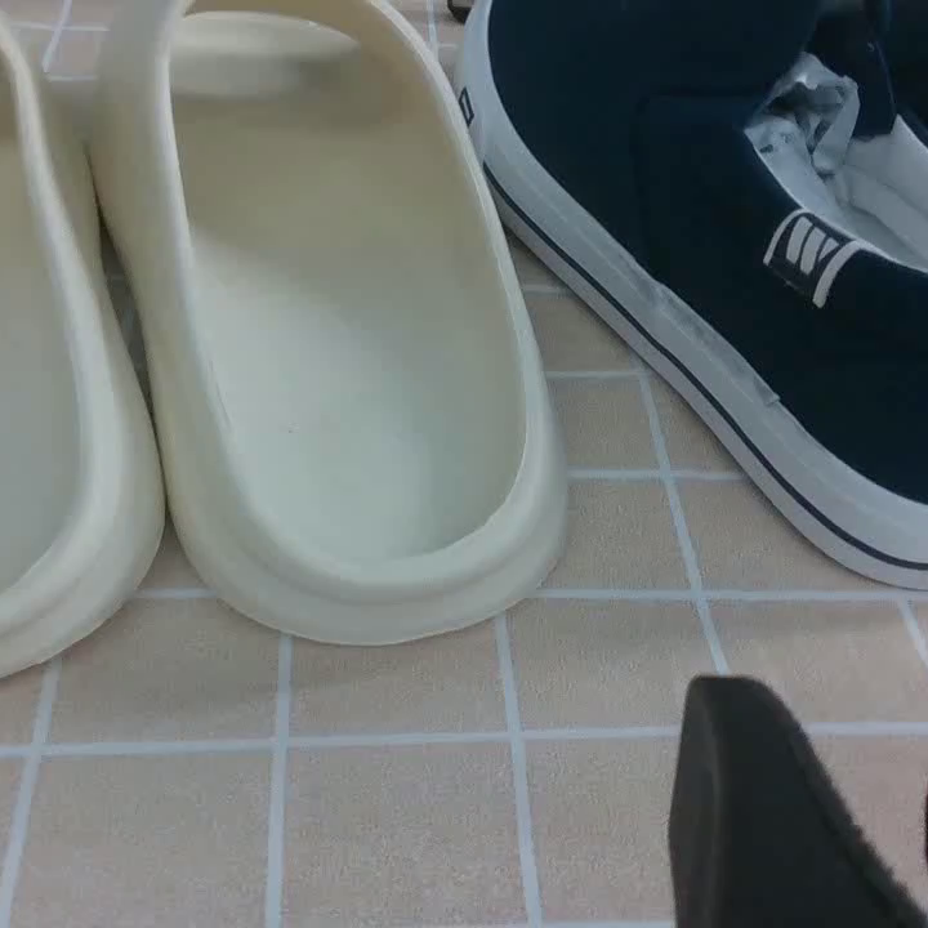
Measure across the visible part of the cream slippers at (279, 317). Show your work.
True span ≈ 12.3 cm
Endpoints: (145, 348), (512, 264)
Apparent span = sqrt((512 - 145)^2 + (348 - 264)^2) = 376 px
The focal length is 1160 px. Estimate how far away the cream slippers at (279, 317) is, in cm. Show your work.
Distance = focal length * true span / apparent span = 1160 * 12.3 / 376 = 37.9 cm
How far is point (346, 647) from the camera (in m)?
0.337
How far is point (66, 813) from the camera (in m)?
0.294
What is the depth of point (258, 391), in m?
0.381
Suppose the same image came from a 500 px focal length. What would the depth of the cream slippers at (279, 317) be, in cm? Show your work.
Distance = focal length * true span / apparent span = 500 * 12.3 / 376 = 16.4 cm
